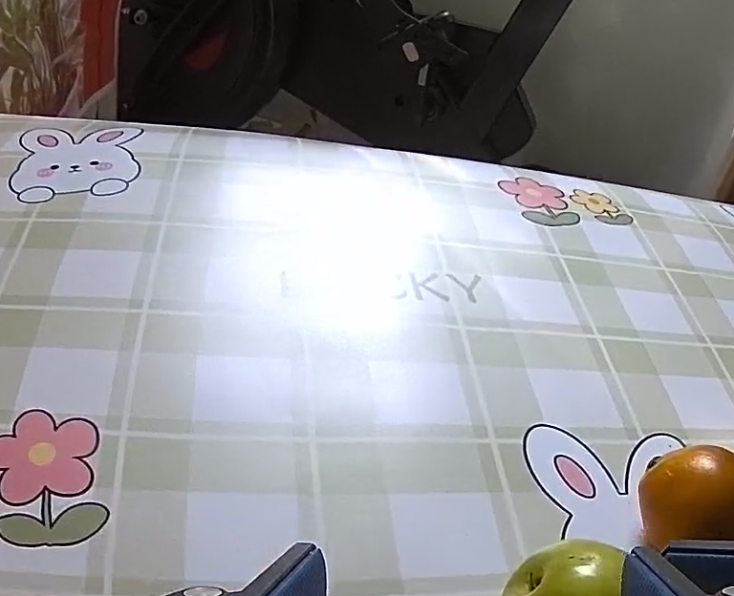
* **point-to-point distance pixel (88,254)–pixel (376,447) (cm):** 15.4
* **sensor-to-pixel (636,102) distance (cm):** 124.9
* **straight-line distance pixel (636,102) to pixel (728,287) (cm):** 100.0
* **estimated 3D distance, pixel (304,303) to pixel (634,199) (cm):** 24.5
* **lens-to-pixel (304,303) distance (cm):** 29.2
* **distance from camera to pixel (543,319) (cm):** 31.1
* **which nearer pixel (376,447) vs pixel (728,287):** pixel (376,447)
